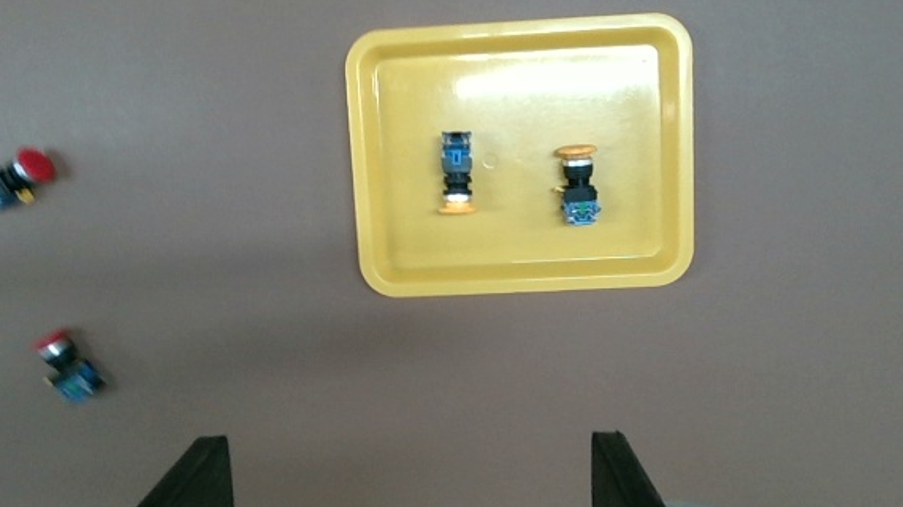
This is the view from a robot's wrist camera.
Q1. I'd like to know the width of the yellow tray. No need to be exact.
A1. 33 cm

